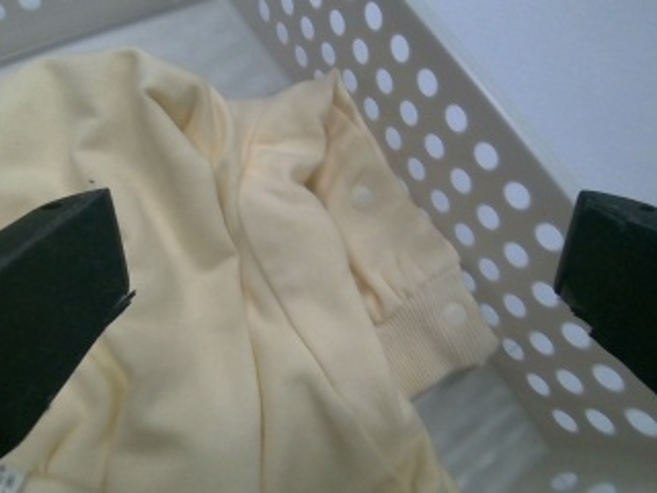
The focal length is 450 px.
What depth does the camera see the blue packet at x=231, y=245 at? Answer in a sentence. I'd need a view that shows the blue packet, and this one doesn't.
Say the depth of the surface at x=350, y=448. Tell me briefly. It's about 142 mm away.
Give me the depth of the yellow garment at x=212, y=309. Tell me briefly. Its depth is about 151 mm.
Tell me how far into the scene the surface at x=619, y=136 sits, measured from the camera. Tell me briefly. Roughly 245 mm.
